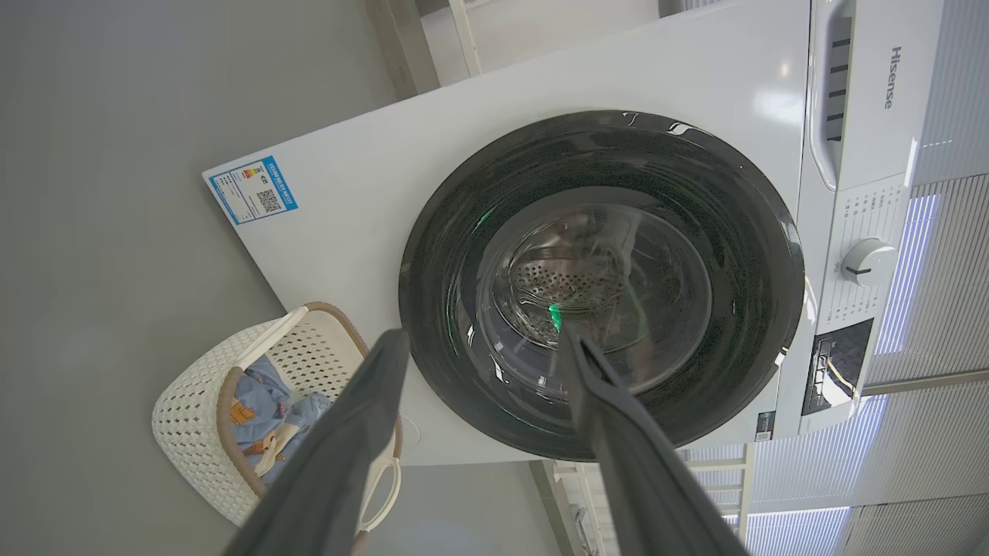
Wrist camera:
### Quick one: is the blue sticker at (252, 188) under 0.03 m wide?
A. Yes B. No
B

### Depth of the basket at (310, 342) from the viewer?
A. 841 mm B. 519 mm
B

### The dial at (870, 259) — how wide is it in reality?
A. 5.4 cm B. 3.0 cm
A

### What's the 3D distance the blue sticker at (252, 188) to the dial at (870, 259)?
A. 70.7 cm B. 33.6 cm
A

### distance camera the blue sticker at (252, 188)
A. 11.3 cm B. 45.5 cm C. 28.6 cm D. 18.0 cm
B

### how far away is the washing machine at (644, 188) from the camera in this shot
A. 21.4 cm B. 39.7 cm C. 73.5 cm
B

